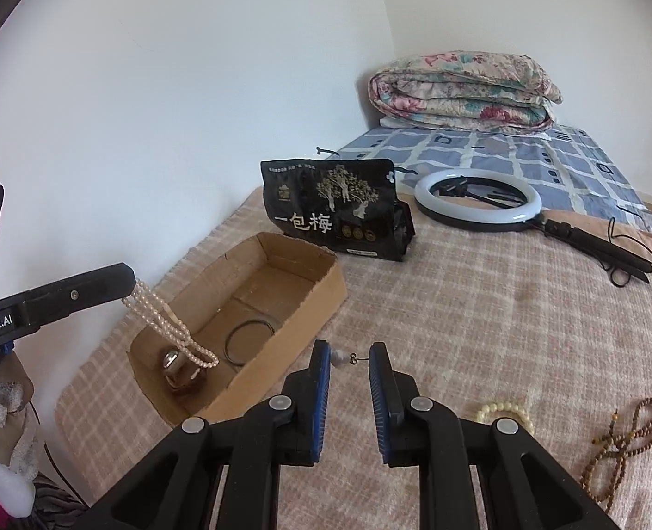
Tell me the distance from the viewpoint to the cardboard box located at (329, 295). Measure in cm. Reply in plain English. -> The camera is 31.2 cm from the cardboard box located at (329, 295).
Relative to the camera, is point (114, 203) farther off than point (471, 158)? -> nope
Calculate the distance from the cardboard box located at (329, 295) to point (300, 452). Measure in cm. Reply in plain English. -> It comes to 24.9 cm.
Not the pixel distance, the real one: how far is point (442, 98) from point (332, 186), in cm? Reply in plain English. -> Roughly 81.2 cm.
Would point (300, 452) be more than 10 cm from the camera in this shot? -> nope
In this picture, how far from the camera is point (442, 98), in cm? Reply in plain English. -> Roughly 85.5 cm.
What's the 3D distance point (459, 255) to point (114, 203), in cm? Reply in plain English. -> Somewhere around 57.7 cm.
